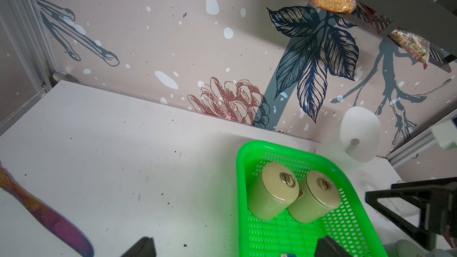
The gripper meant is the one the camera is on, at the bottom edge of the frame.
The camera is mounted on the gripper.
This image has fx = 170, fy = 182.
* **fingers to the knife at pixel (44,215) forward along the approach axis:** 118 mm.
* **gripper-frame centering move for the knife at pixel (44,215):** 277 mm left, then 111 mm down.
